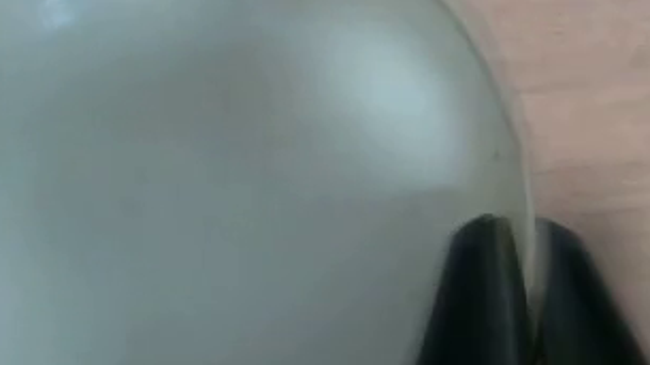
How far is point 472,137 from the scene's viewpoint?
139 millimetres

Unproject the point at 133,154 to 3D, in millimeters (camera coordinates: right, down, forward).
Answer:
(-38, -5, 155)

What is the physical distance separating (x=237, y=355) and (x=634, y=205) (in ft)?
0.275

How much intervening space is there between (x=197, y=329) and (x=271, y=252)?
2.1cm

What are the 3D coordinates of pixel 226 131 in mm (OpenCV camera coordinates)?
(-19, -10, 152)

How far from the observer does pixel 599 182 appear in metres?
0.134

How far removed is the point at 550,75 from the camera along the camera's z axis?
5.67 inches

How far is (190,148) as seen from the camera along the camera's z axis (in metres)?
0.153

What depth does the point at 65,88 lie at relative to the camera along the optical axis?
162mm

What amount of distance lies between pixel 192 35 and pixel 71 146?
34 millimetres

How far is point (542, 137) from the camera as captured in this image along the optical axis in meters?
0.140

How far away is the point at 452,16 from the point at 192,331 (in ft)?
0.276

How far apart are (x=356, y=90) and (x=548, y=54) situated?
0.135 ft

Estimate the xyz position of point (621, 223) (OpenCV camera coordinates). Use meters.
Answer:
(0.058, 0.007, 0.130)

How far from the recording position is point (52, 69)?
0.536 feet

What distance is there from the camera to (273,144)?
0.488 ft

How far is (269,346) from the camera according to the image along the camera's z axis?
0.140 metres

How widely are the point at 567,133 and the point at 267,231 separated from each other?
6.4cm
